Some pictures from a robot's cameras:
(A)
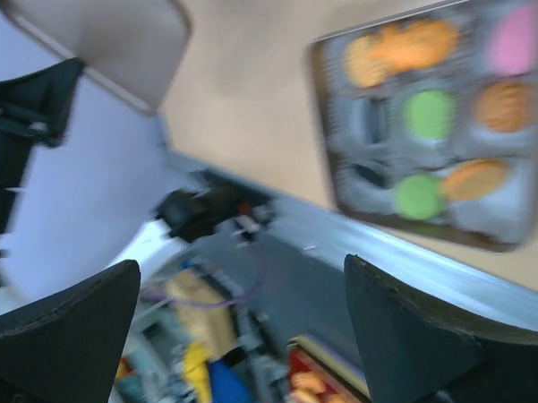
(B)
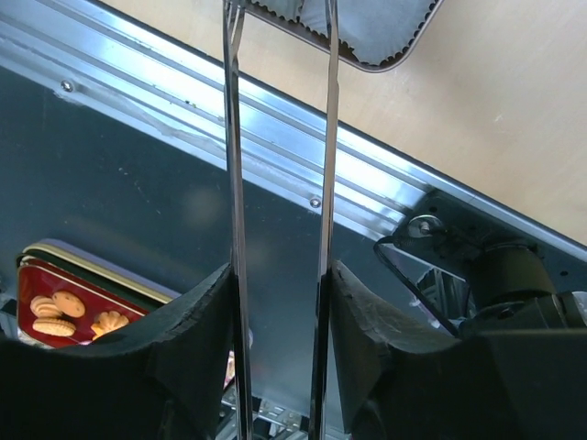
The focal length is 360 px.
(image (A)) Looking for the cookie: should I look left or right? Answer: right
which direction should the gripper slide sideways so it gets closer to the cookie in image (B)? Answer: left
